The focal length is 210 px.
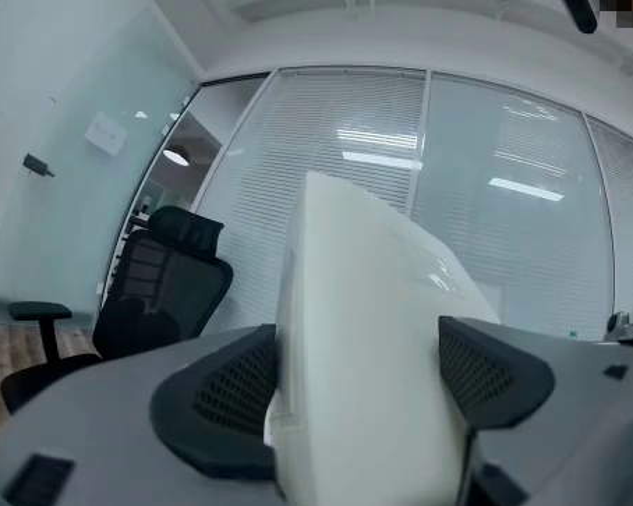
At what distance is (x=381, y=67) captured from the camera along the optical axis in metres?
0.876

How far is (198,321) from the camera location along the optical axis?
70.6 centimetres

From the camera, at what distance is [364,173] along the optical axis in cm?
83.5

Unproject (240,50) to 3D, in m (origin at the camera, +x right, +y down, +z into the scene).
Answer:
(-0.792, -1.772, 1.368)

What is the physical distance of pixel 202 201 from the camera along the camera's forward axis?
1.070 metres

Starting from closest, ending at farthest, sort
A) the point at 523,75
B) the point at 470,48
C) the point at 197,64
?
the point at 523,75, the point at 470,48, the point at 197,64

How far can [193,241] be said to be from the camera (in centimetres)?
76.5

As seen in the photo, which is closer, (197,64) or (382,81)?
(382,81)

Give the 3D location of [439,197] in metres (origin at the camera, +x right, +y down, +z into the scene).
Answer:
(0.480, -0.209, 0.707)

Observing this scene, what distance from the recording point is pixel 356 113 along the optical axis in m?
0.910

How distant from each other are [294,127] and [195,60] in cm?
143.2

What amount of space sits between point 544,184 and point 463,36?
1191mm

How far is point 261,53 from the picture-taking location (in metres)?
1.244

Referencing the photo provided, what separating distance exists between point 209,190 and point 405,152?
3.330 ft

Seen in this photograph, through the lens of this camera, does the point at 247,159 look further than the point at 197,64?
No

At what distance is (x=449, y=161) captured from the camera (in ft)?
2.331

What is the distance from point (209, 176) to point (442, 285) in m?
1.251

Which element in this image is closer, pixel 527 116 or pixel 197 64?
pixel 527 116

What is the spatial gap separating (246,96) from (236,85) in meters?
0.259

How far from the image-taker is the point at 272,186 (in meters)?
0.959

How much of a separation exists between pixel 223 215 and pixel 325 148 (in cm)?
59.4

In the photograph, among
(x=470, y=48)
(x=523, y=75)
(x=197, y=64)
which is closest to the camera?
(x=523, y=75)

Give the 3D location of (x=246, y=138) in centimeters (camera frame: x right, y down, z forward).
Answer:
(-42.5, -63.4, 108.3)
